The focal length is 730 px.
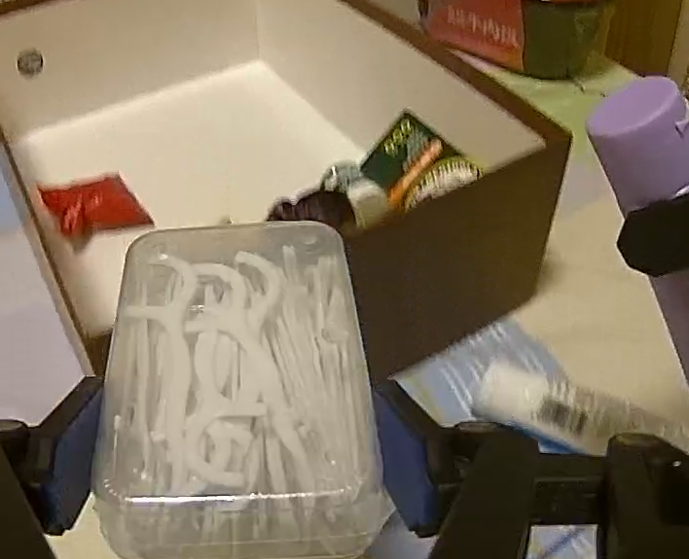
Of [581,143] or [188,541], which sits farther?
[581,143]

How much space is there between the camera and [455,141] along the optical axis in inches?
16.13

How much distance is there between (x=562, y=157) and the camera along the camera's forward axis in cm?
33.3

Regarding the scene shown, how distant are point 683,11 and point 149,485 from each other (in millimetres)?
1105

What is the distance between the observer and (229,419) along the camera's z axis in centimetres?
13.9

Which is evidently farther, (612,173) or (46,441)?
(612,173)

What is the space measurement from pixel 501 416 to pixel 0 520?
11.43 inches

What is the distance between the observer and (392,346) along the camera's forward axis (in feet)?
1.136

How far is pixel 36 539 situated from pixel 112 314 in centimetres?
33.6

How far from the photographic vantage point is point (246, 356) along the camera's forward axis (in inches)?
5.92

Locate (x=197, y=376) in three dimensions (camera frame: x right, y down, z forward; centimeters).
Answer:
(-3.0, 2.0, 14.5)

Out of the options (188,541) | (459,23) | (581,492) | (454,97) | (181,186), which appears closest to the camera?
(581,492)

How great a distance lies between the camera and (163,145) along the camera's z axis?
0.509 m

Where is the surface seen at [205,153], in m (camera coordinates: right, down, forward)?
(-0.098, -0.090, 0.505)

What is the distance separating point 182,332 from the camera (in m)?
0.153

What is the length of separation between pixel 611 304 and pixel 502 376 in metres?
0.111

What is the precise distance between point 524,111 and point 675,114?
0.630 feet

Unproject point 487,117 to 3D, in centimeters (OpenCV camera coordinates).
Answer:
(7.8, -8.6, 37.8)

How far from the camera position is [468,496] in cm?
8.7

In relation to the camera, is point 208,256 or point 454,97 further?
point 454,97

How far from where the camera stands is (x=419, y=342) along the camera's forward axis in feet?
1.178

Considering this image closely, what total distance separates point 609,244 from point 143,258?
350mm

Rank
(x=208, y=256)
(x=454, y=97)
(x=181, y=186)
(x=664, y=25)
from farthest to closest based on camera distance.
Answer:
(x=664, y=25), (x=181, y=186), (x=454, y=97), (x=208, y=256)
